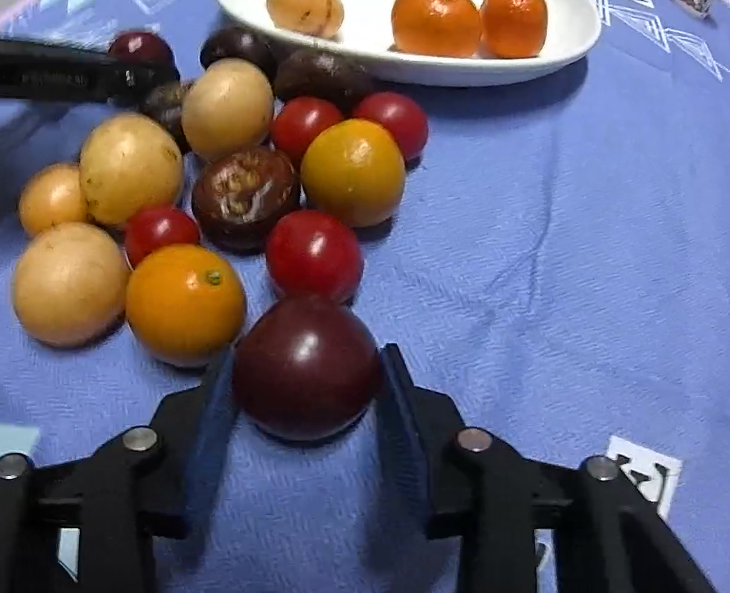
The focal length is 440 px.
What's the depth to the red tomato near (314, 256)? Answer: The red tomato near (314, 256) appears at a camera distance of 5.1 in.
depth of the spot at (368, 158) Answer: The spot at (368, 158) lies at roughly 5.5 in from the camera.
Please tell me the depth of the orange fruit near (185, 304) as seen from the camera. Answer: The distance between the lens and the orange fruit near (185, 304) is 4.4 in.
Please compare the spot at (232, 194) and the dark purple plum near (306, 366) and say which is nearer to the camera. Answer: In the depth comparison of the spot at (232, 194) and the dark purple plum near (306, 366), the closer one is the dark purple plum near (306, 366).
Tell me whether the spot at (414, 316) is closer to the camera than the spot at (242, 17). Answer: yes
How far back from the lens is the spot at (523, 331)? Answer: The distance between the camera and the spot at (523, 331) comes out to 5.8 in.
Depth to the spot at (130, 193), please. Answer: The distance from the camera to the spot at (130, 193) is 5.3 in.
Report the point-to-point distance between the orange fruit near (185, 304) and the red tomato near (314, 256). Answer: The distance separating the orange fruit near (185, 304) and the red tomato near (314, 256) is roughly 1.6 in.
